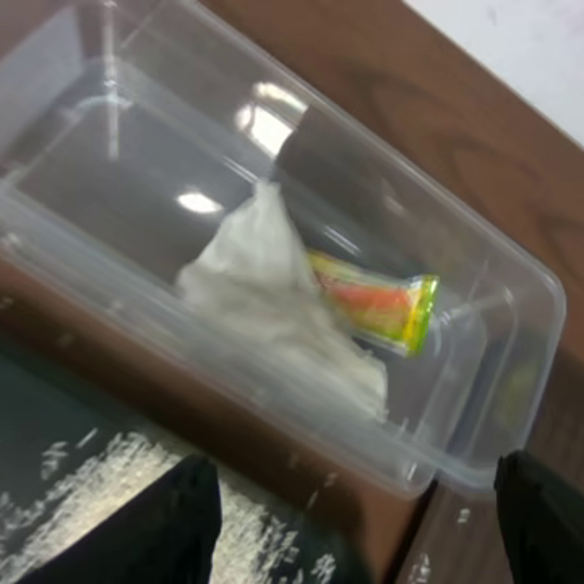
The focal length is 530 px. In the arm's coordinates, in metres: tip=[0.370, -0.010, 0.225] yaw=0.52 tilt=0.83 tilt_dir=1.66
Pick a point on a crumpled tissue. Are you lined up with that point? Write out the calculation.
Crumpled tissue: pixel (270, 300)
Going straight down, the gripper lands at: (183, 455)
Error right in the image ≈ 0.032 m
Error up in the image ≈ 0.083 m
Image right, in the arm's axes = (cos(yaw), sin(yaw)) = (cos(0.52), sin(0.52)) = (0.868, 0.497)
Image up, in the arm's axes = (-sin(yaw), cos(yaw)) = (-0.497, 0.868)
Move = error right · image right + error up · image up = 0.032 · (0.868, 0.497) + 0.083 · (-0.497, 0.868) = (-0.013, 0.088) m
Target = tip + move = (0.370, -0.010) + (-0.013, 0.088) = (0.357, 0.078) m
Length of the move = √((-0.013)² + 0.088²) = 0.089 m
Lined up (within 0.02 m)? 0.089 ≥ 0.02, so no
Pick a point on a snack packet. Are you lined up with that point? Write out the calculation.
Snack packet: pixel (375, 309)
Going straight down, the gripper lands at: (183, 455)
Error right in the image ≈ 0.109 m
Error up in the image ≈ 0.092 m
Image right, in the arm's axes = (cos(yaw), sin(yaw)) = (cos(0.52), sin(0.52)) = (0.868, 0.497)
Image up, in the arm's axes = (-sin(yaw), cos(yaw)) = (-0.497, 0.868)
Move = error right · image right + error up · image up = 0.109 · (0.868, 0.497) + 0.092 · (-0.497, 0.868) = (0.049, 0.134) m
Target = tip + move = (0.370, -0.010) + (0.049, 0.134) = (0.419, 0.124) m
Length of the move = √(0.049² + 0.134²) = 0.143 m
Lined up (within 0.02 m)? 0.143 ≥ 0.02, so no
